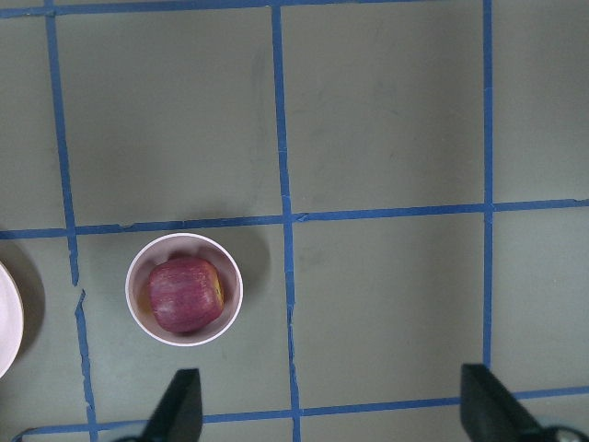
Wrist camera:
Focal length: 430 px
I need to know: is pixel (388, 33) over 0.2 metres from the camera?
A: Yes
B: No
A: Yes
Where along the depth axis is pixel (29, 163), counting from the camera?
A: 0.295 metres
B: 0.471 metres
B: 0.471 metres
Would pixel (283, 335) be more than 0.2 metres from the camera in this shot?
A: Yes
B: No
A: Yes
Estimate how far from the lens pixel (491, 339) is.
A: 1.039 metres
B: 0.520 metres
B: 0.520 metres
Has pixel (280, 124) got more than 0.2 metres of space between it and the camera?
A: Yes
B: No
A: Yes
